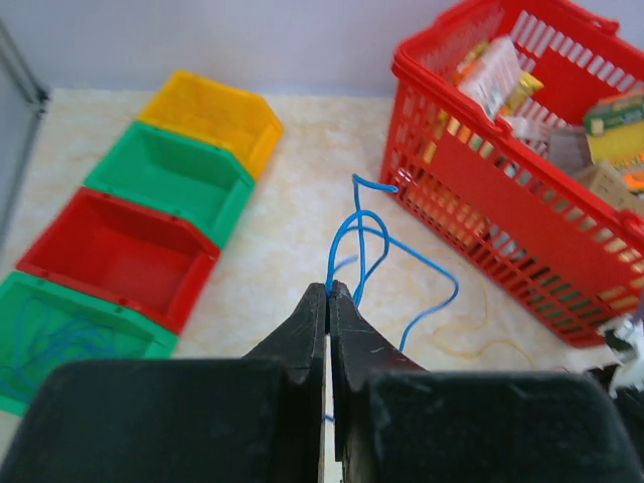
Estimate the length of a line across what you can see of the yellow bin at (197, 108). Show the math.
Real size ≈ 18.1 cm
Edge pixels: (161, 89), (273, 145)
Apparent size = √((273 − 161)² + (145 − 89)²) = 125 px
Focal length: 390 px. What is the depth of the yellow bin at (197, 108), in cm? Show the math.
Depth = focal length × real size / apparent size = 390 × 18.1 / 125 = 56.5 cm
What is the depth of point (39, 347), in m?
0.45
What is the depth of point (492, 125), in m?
0.39
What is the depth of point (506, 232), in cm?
48.9
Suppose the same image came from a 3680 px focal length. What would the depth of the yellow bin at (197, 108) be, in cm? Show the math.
Depth = focal length × real size / apparent size = 3680 × 18.1 / 125 = 532.9 cm
